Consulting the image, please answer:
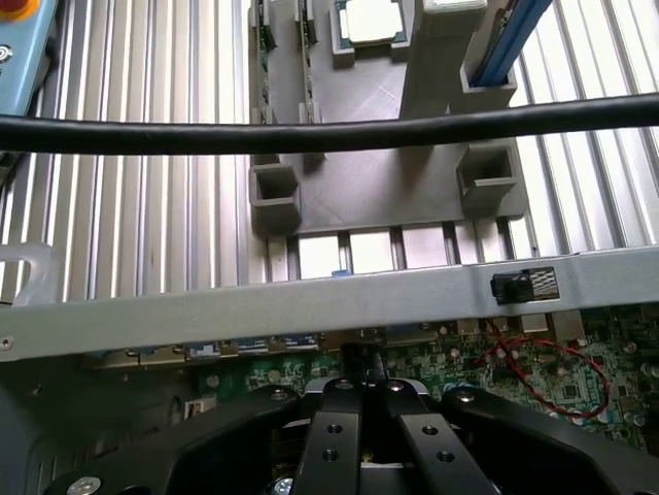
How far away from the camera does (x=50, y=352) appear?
126 millimetres

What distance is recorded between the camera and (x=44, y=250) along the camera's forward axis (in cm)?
17.4

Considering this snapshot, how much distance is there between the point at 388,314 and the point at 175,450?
0.224 feet

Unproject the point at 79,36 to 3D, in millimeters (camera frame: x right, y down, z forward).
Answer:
(-231, -200, 372)

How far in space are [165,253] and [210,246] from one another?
0.04 m

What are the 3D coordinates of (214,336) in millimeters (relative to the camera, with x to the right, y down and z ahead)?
(-35, 26, 125)

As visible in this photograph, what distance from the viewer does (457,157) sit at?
0.31 meters

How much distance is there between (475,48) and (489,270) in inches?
8.57

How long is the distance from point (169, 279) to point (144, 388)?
10.4 centimetres

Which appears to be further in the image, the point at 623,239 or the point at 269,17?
the point at 269,17

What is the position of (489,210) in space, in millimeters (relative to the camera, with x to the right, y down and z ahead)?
(119, -31, 300)

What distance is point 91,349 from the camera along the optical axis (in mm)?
126

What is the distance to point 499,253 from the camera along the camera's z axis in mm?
298

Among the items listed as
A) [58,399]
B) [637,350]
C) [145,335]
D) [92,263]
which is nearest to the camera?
[145,335]

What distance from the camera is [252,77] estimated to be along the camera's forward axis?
1.107ft

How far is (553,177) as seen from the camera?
0.31m

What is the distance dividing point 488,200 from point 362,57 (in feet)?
0.53

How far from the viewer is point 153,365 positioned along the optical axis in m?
0.17

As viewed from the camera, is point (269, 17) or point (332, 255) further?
point (269, 17)

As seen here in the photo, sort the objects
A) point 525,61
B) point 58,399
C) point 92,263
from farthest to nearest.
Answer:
point 525,61 > point 92,263 > point 58,399

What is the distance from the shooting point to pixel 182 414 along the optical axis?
264 mm

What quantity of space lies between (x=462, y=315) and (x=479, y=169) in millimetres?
194
